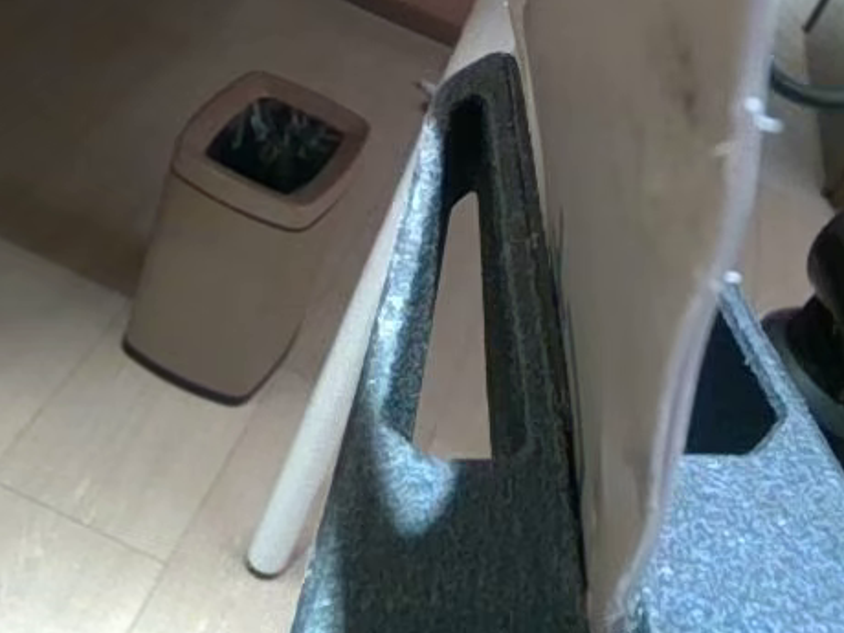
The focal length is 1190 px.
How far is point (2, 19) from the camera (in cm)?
171.1
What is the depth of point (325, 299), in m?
1.49
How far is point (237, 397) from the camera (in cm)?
129.8
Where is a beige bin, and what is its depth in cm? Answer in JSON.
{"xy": [239, 235], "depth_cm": 117.5}
